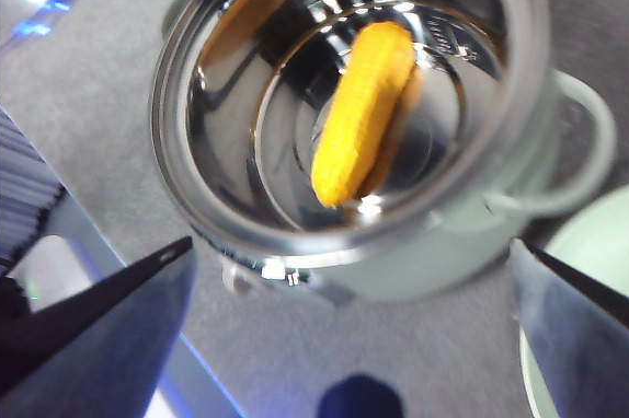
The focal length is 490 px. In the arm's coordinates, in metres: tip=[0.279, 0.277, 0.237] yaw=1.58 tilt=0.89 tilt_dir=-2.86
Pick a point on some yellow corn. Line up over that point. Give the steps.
Yellow corn: pixel (361, 113)
Where the gripper would land: (459, 344)
Error right in the image: about -0.038 m
Error up in the image: about 0.127 m
Image right, in the arm's axes = (cos(yaw), sin(yaw)) = (cos(1.58), sin(1.58)) = (-0.009, 1.000)
Image up, in the arm's axes = (-sin(yaw), cos(yaw)) = (-1.000, -0.009)
Move = error right * image right + error up * image up = -0.038 * (-0.009, 1.000) + 0.127 * (-1.000, -0.009) = (-0.127, -0.039) m
Goal = tip + move = (0.279, 0.277) + (-0.127, -0.039) = (0.152, 0.238) m
Length of the move = sqrt((-0.127)^2 + (-0.039)^2) = 0.133 m
Already lined up (within 0.02 m)? 0.133 >= 0.02, so no
